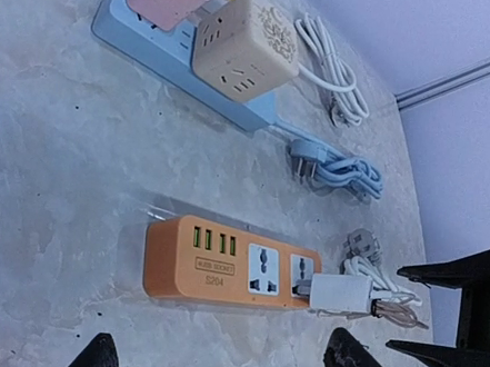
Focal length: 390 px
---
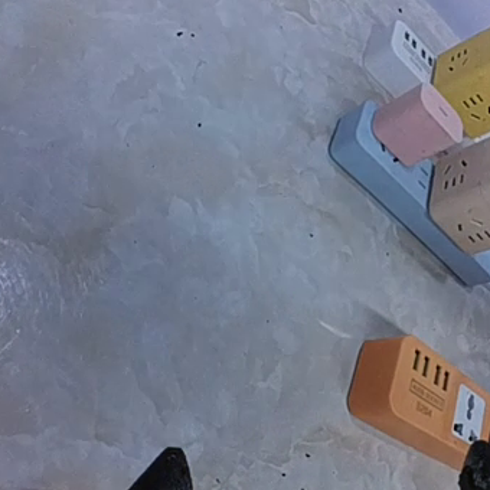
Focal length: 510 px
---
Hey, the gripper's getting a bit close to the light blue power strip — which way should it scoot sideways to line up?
Right.

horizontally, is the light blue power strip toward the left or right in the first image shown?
Left.

